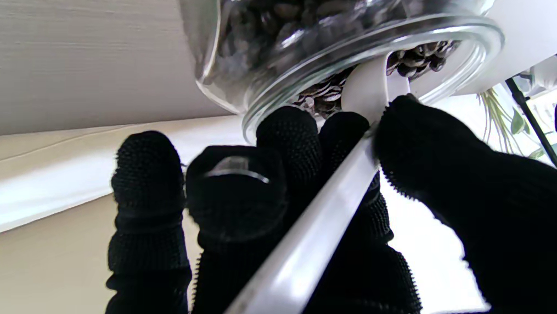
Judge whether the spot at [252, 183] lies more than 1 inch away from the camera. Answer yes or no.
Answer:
yes
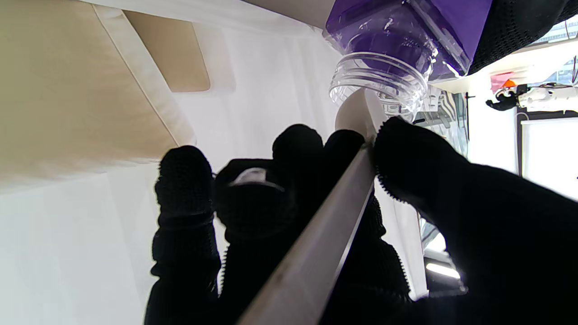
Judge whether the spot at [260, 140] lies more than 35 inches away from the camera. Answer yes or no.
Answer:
no
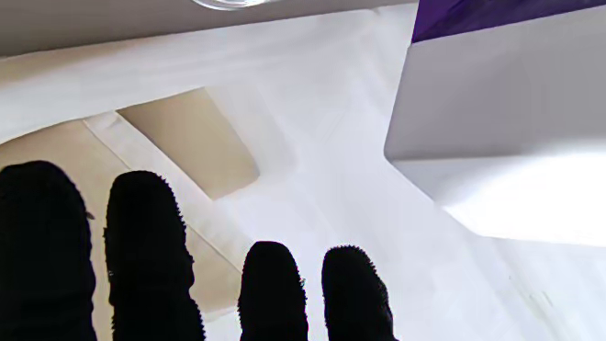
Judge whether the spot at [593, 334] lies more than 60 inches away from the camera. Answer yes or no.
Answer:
no
